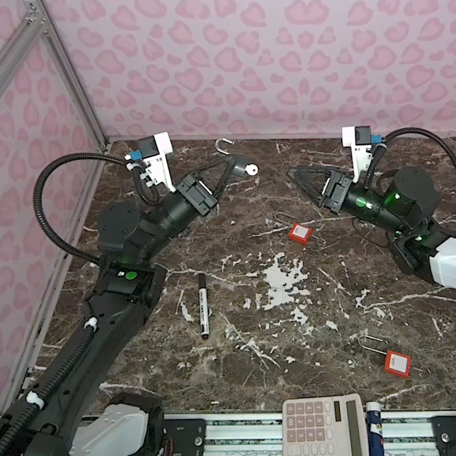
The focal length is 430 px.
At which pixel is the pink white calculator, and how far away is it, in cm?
(321, 437), 73.7 cm
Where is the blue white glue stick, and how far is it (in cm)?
(376, 443), 72.6 cm
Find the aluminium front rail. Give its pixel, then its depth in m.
(240, 443), 0.762 m
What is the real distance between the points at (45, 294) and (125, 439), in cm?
51.8
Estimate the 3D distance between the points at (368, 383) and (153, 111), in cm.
87.5
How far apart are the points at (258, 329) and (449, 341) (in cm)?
38.9
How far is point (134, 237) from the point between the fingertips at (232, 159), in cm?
20.2
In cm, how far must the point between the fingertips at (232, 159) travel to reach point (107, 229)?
21.9
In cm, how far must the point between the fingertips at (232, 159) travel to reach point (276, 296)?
38.3
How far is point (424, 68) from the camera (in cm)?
110.2
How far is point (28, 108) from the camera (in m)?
0.945
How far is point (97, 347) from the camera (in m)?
0.492
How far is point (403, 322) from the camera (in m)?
0.889
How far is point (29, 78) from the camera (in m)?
0.949
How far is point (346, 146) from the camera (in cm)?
68.3
